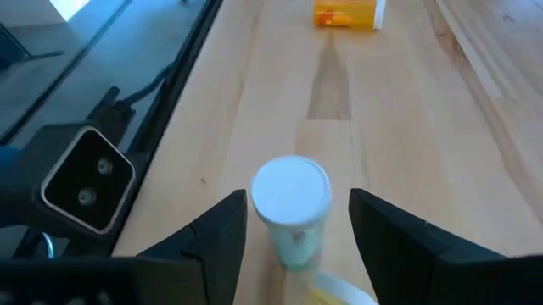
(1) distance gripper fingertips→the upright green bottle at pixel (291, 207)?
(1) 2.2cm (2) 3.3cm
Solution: (1) 2.2cm
